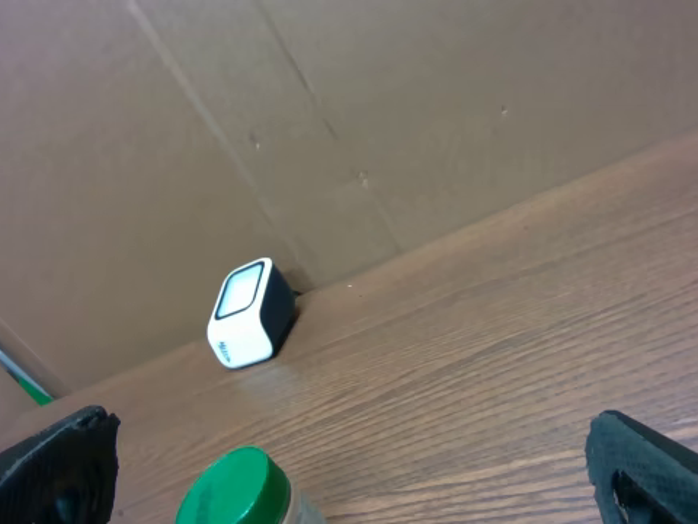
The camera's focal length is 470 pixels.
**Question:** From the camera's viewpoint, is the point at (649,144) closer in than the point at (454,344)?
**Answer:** No.

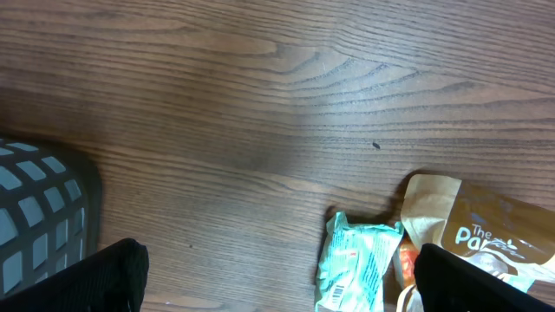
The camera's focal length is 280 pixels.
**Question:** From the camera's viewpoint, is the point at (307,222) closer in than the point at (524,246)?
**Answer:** No.

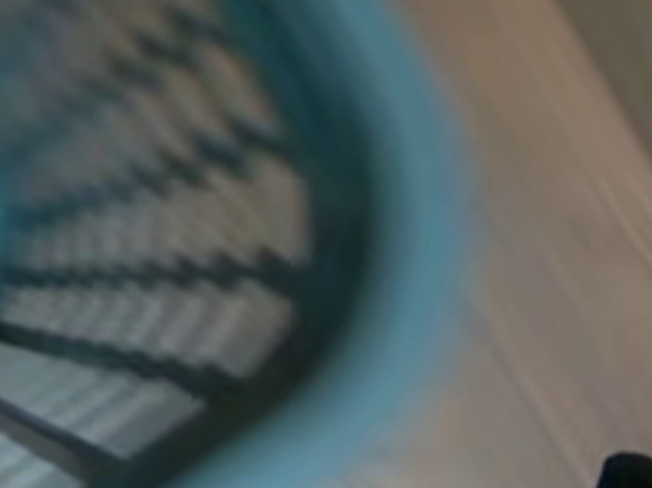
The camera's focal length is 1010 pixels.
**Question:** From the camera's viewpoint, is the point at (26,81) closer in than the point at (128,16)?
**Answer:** No.

